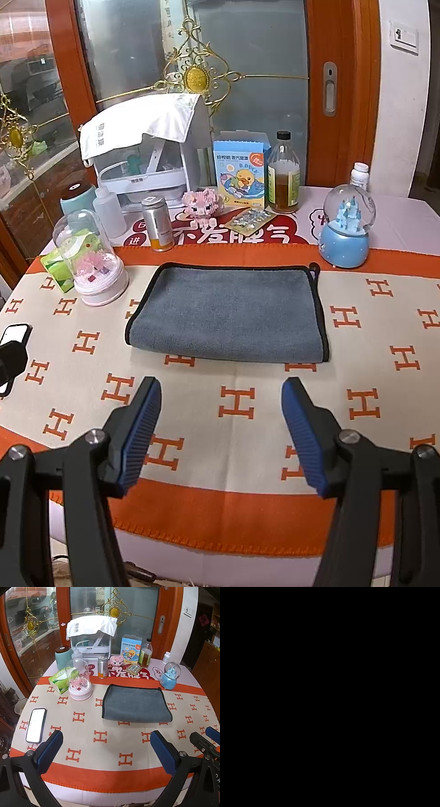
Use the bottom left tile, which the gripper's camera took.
If I'm looking through this camera, how far away is the black hem seen at (133, 686), in centimetres?
Looking through the camera, the black hem seen at (133, 686) is about 51.9cm away.
between the phone seen at (36, 725) and the orange-patterned tablecloth seen at (99, 773) which is further from camera
Of the phone seen at (36, 725) and the orange-patterned tablecloth seen at (99, 773), the one farther from the camera is the phone.
The phone seen at (36, 725) is how far from the orange-patterned tablecloth seen at (99, 773), in centimetres?
The orange-patterned tablecloth seen at (99, 773) and the phone seen at (36, 725) sit about 30.6cm from each other.
How far from the camera would you say point (156, 767) is, in centimetres?
From the lens, point (156, 767) is about 27.2cm away.
